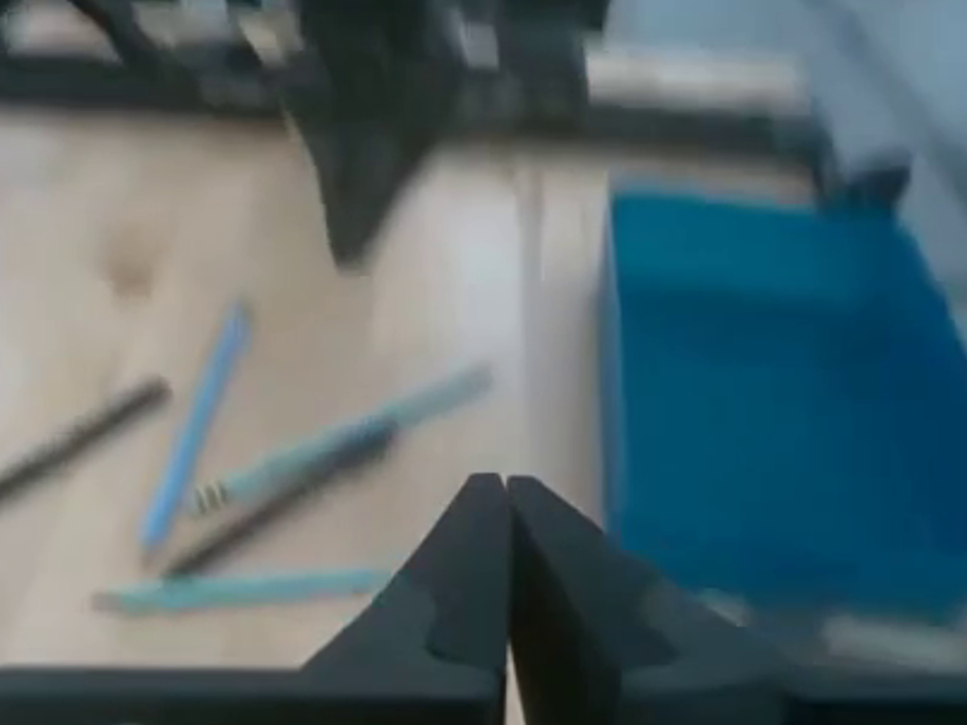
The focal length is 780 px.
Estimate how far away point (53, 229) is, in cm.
52.8
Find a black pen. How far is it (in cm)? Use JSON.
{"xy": [368, 445], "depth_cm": 41.7}
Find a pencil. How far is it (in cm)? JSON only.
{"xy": [145, 397], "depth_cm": 42.8}
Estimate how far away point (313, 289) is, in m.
0.500
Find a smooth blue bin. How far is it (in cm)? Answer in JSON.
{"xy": [817, 476], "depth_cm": 42.0}
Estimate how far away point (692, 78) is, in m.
0.696
